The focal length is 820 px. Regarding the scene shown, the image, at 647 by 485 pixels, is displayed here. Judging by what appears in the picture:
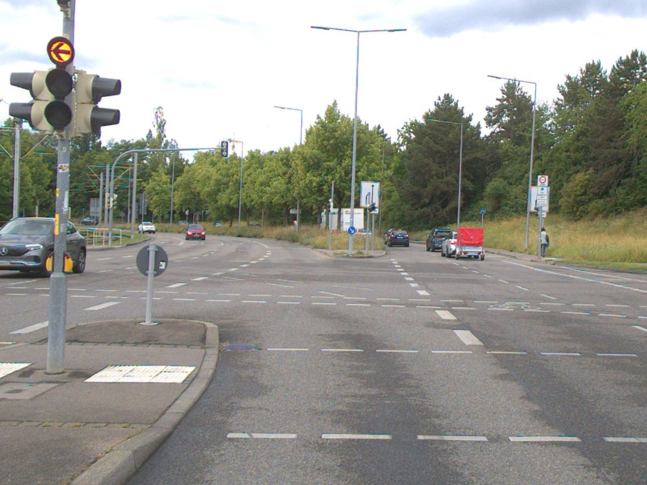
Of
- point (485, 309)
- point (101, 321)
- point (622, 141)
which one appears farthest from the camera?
point (622, 141)

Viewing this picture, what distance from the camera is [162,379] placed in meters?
7.96

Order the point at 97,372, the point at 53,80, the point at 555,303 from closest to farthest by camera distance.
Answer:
the point at 53,80, the point at 97,372, the point at 555,303

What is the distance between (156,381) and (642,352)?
19.9 ft

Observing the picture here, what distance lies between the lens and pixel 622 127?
6950 cm

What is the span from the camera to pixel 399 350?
1011cm

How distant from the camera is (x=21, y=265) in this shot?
2319 centimetres

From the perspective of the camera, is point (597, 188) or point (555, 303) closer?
point (555, 303)

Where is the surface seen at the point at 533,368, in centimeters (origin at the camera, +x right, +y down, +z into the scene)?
(230, 131, 885)

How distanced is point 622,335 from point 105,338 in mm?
7144

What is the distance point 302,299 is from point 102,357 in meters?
8.37

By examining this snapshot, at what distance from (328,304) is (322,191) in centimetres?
4594

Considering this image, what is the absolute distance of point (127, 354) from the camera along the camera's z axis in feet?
31.1

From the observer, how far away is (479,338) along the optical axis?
11.2m

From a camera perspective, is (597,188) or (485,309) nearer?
(485,309)

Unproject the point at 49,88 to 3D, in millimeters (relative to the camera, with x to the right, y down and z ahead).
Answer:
(-2618, -1416, 8105)

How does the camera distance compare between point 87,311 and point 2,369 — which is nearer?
point 2,369

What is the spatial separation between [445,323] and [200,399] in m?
6.39

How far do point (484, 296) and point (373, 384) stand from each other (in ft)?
36.2

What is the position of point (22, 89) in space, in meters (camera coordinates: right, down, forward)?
(-2.85, -1.39, 8.03)

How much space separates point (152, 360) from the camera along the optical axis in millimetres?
9045

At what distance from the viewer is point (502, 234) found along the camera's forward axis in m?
66.3

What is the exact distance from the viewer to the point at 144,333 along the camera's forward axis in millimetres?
10707
